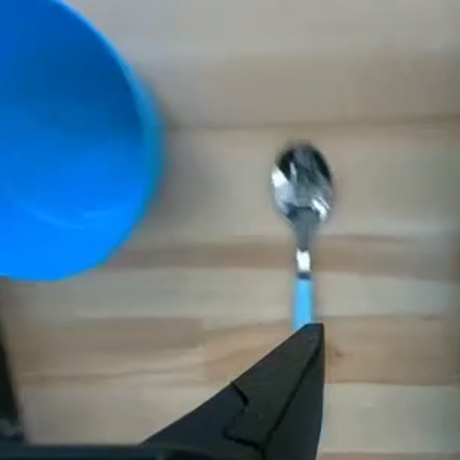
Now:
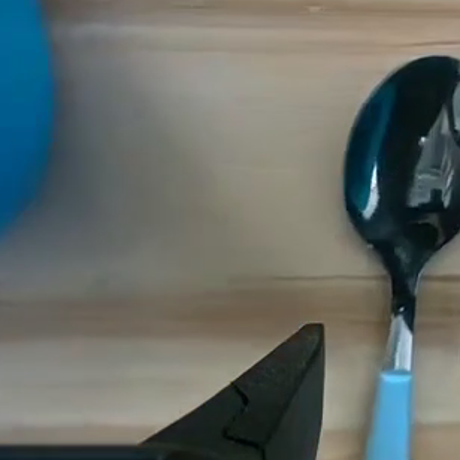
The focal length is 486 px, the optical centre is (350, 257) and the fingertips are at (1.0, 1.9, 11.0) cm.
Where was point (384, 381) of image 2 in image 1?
[297, 285]
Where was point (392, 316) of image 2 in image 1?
[299, 253]
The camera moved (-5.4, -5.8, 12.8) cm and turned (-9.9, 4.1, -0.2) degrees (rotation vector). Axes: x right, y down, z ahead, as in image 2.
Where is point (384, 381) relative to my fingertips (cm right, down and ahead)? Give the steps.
Same point in image 1: (297, 285)
Lens distortion: small
Corrected for the turn = (297, 285) rotated by (9.9, -4.1, 0.2) degrees = (261, 200)
Disparity in y = 200 - 381 = -181 px
Pixels from centre = 200 - 257 = -57 px
Depth = (focal length * move down - pixels from centre * move ahead) / disparity = (486 * (-5.8) - (-57) * 12.8) / (-181) = (-2818.8 - (-729.6)) / (-181) = -2089.2 / (-181) = 11.5 cm
Right of the camera = (x - centre x) * depth / focal length = (384 - 350) * 11.5 / 486 = 0.8 cm
Down from the camera = (y - centre y) * depth / focal length = (381 - 257) * 11.5 / 486 = 2.9 cm
Offset = (right, down, depth) - fingertips = (0.8, 2.9, 11.5) - (1.0, 1.9, 11.0) = (-0.2, 1.0, 0.5) cm
Would the fingertips close on that exact spot? maybe
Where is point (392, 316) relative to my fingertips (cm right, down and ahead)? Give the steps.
Same point in image 1: (299, 253)
Lens distortion: small
Corrected for the turn = (299, 253) rotated by (9.9, -4.1, 0.2) degrees = (262, 167)
Disparity in y = 167 - 316 = -149 px
Pixels from centre = 167 - 257 = -90 px
Depth = (focal length * move down - pixels from centre * move ahead) / disparity = (486 * (-5.8) - (-90) * 12.8) / (-149) = (-2818.8 - (-1152)) / (-149) = -1666.8 / (-149) = 11.2 cm
Right of the camera = (x - centre x) * depth / focal length = (392 - 350) * 11.2 / 486 = 1.0 cm
Down from the camera = (y - centre y) * depth / focal length = (316 - 257) * 11.2 / 486 = 1.4 cm
Offset = (right, down, depth) - fingertips = (1.0, 1.4, 11.2) - (1.0, 1.9, 11.0) = (0.0, -0.5, 0.2) cm
Would the fingertips close on that exact spot? yes
